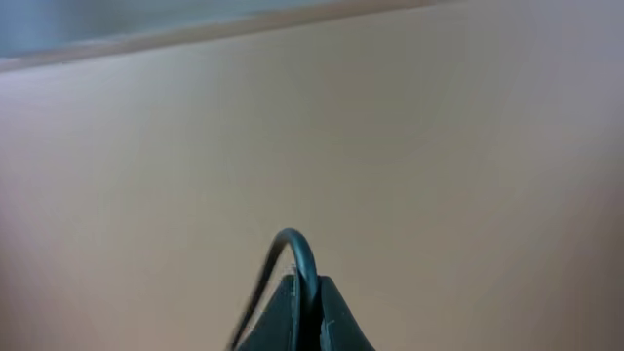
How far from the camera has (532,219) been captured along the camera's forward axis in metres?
0.542

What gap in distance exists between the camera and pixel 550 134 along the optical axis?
0.515 metres

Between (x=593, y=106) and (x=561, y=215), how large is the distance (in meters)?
0.184

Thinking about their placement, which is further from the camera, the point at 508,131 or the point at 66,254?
the point at 66,254

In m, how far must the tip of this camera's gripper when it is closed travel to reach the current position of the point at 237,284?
0.579

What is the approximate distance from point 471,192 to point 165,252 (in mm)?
590

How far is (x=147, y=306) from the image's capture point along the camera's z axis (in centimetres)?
65.8

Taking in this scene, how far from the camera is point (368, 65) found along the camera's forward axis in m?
0.531

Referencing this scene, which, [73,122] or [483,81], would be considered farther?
[73,122]

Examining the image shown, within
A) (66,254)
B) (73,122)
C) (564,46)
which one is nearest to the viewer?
(564,46)

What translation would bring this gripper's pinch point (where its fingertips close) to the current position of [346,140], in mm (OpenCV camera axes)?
(66, -94, 462)

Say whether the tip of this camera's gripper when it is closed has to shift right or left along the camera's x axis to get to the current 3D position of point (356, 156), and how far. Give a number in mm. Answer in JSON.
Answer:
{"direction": "right", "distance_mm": 84}

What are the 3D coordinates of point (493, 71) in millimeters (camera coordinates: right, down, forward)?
(300, -167, 509)

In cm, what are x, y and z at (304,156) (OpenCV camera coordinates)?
(-0.7, -3.3, 57.0)

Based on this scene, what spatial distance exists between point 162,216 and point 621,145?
813mm

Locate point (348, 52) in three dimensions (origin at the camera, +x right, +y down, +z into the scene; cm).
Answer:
(6.7, -20.6, 53.2)

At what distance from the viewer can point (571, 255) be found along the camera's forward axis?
544mm

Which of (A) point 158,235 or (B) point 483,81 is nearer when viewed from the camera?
(B) point 483,81

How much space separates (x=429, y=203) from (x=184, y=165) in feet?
1.496

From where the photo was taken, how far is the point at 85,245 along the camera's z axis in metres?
0.653

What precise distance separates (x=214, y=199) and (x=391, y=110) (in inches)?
14.30

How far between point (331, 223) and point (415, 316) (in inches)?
9.44

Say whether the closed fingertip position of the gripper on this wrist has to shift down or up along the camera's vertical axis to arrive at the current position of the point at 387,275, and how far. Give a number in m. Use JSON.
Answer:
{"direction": "down", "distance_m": 0.153}

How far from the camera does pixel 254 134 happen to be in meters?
0.575

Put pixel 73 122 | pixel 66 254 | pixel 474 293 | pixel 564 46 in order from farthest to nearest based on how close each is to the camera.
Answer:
1. pixel 66 254
2. pixel 73 122
3. pixel 474 293
4. pixel 564 46

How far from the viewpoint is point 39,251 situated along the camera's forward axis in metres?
0.668

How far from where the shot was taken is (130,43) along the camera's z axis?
575 millimetres
